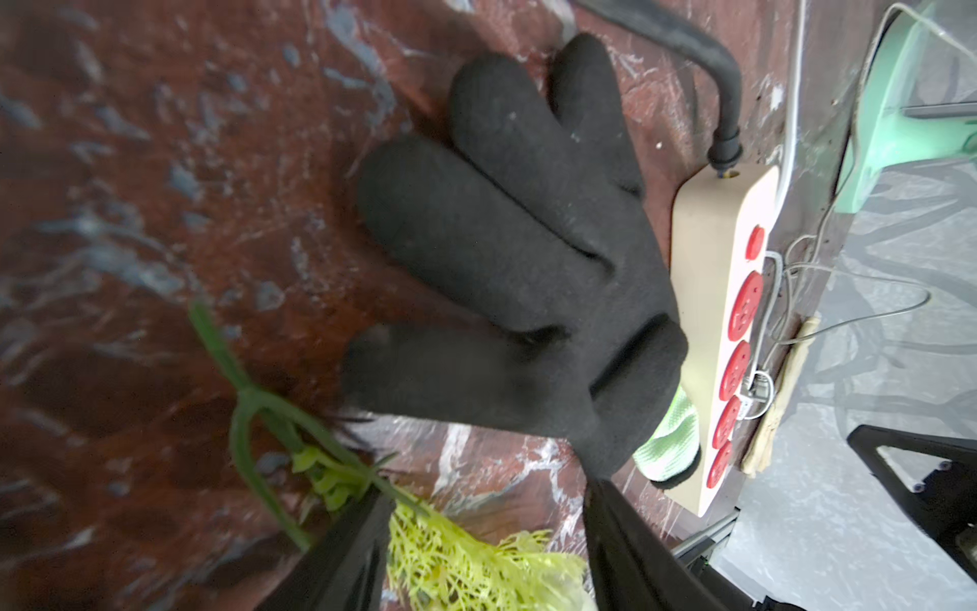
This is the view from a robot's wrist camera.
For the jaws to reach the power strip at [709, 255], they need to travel 11 centimetres to the right, 3 centimetres up and 9 centimetres forward.
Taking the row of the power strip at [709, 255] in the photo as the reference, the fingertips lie below it.
